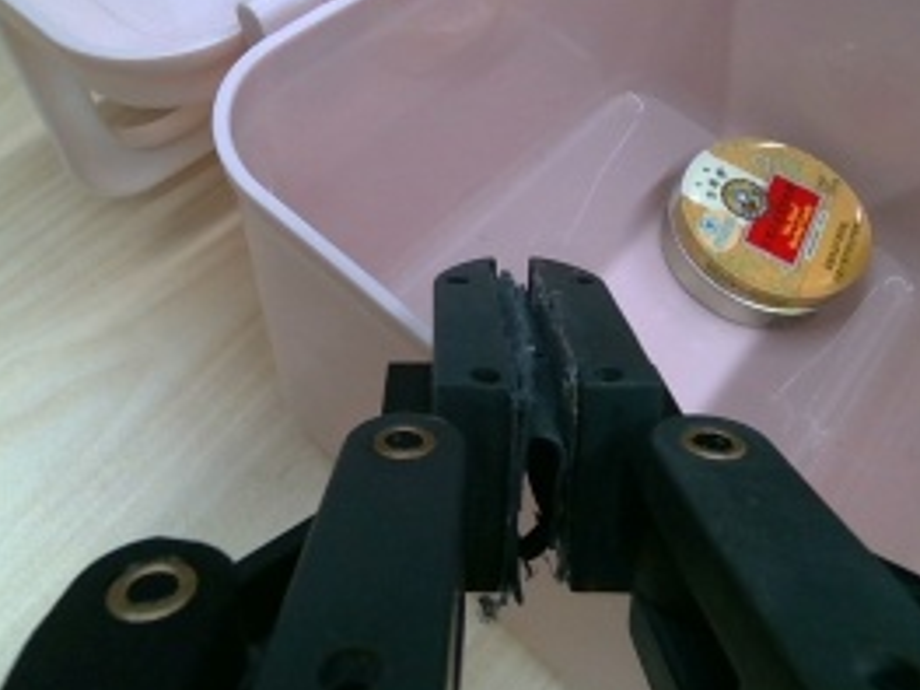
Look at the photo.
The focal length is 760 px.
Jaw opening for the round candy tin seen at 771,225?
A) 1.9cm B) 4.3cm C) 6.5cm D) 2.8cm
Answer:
C
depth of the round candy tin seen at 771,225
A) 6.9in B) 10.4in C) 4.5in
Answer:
B
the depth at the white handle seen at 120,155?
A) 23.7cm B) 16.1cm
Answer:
A
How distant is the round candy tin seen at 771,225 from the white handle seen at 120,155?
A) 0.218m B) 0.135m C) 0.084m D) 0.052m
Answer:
A
